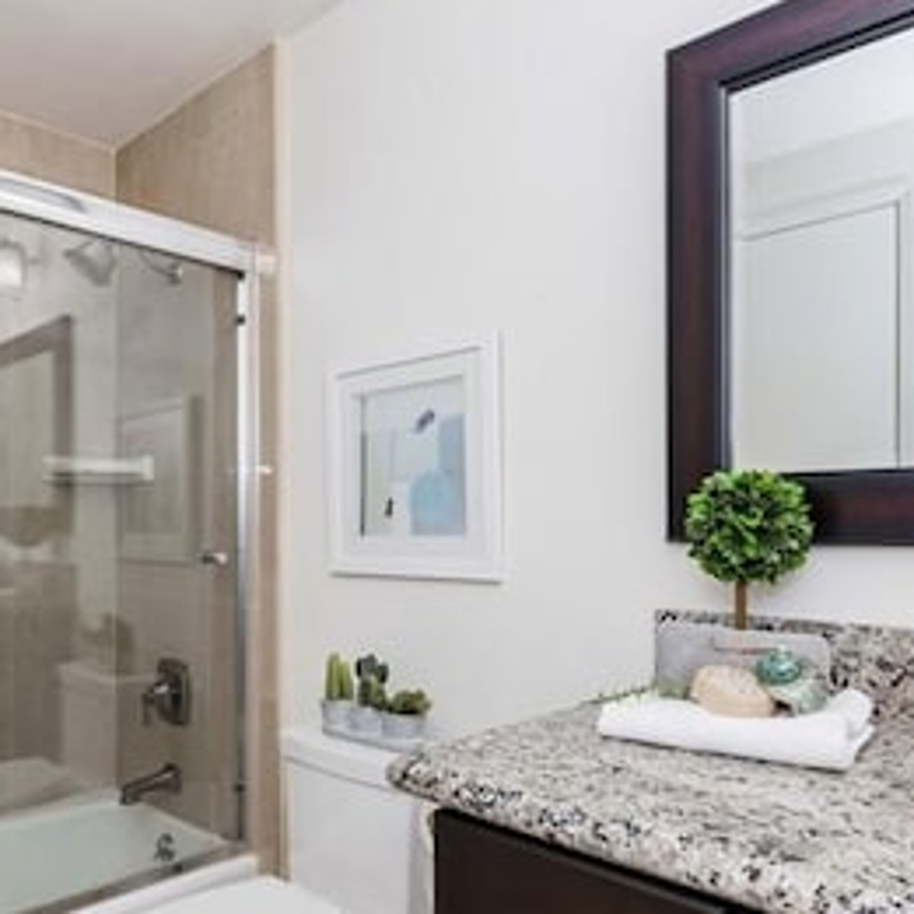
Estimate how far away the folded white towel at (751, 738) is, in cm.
86.8
